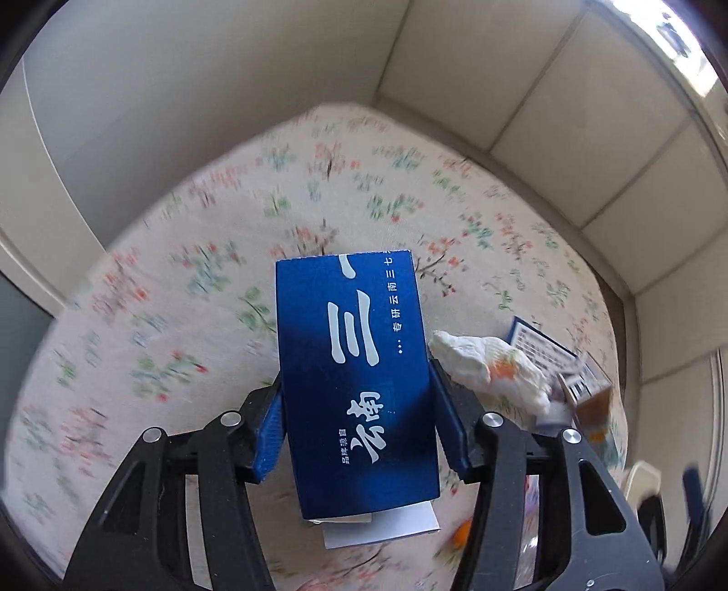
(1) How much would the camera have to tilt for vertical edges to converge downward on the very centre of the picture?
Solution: 27 deg
